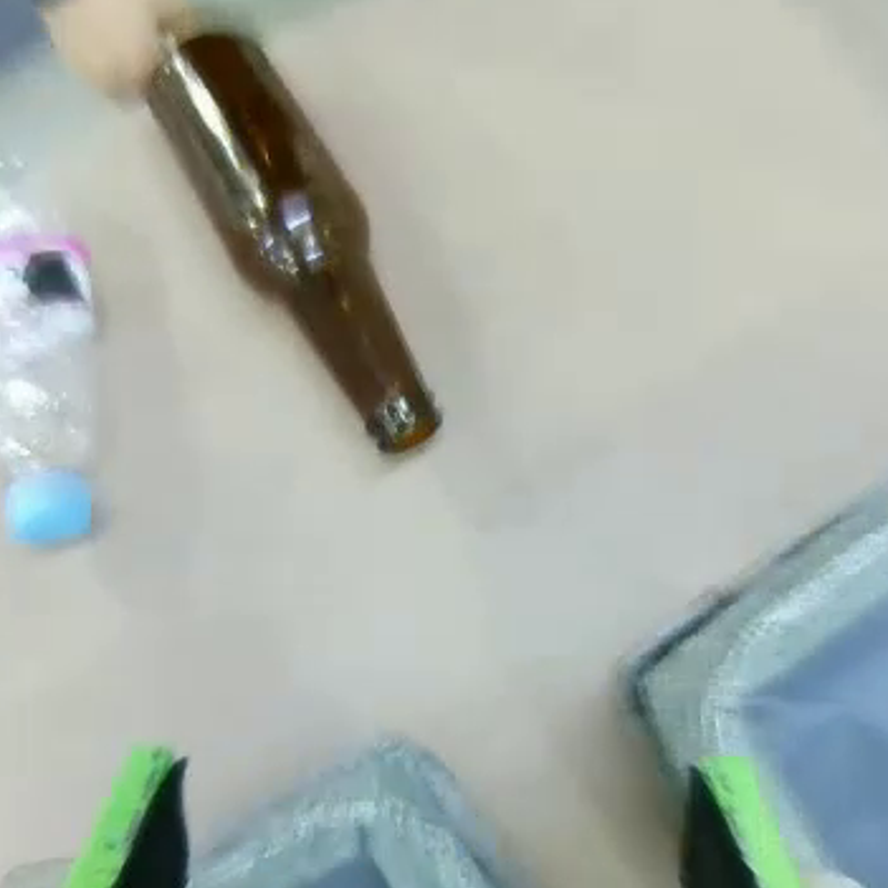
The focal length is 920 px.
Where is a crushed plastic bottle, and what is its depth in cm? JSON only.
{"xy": [16, 292], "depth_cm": 33.0}
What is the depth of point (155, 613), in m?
0.35
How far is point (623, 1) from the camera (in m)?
0.37
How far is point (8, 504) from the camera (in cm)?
32.9
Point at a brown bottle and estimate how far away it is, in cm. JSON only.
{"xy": [292, 223], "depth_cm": 31.9}
